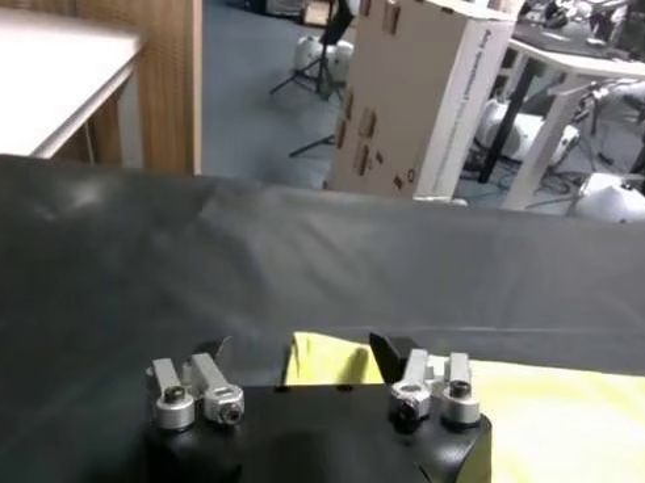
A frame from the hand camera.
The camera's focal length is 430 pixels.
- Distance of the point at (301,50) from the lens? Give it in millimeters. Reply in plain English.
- Depth: 3539 millimeters.
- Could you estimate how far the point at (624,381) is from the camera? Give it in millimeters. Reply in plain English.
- Roughly 264 millimeters.
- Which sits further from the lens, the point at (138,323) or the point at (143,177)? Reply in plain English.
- The point at (143,177), by depth.
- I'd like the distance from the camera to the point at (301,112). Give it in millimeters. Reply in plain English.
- I'd estimate 2846 millimeters.
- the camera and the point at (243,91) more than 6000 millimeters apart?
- No
